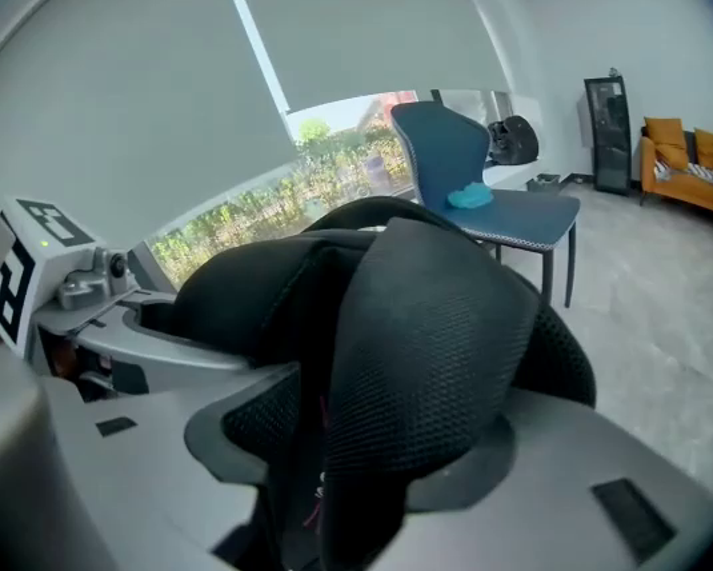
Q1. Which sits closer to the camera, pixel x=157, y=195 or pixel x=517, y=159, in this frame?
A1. Measured from the camera, the closer of pixel x=157, y=195 and pixel x=517, y=159 is pixel x=157, y=195.

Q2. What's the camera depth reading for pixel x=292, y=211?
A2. The depth of pixel x=292, y=211 is 92.4 centimetres.

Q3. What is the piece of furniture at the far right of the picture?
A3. It is an orange sofa with cushions.

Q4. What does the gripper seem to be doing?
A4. Handling a black fabric item

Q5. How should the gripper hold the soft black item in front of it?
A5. Grip firmly without snagging the mesh

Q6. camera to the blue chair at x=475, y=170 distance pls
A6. The distance from the camera to the blue chair at x=475, y=170 comes out to 72.0 centimetres.

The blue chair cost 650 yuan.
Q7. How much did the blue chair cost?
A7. 650 yuan

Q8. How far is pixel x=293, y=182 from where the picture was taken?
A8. Measured from the camera, pixel x=293, y=182 is 86.1 centimetres away.

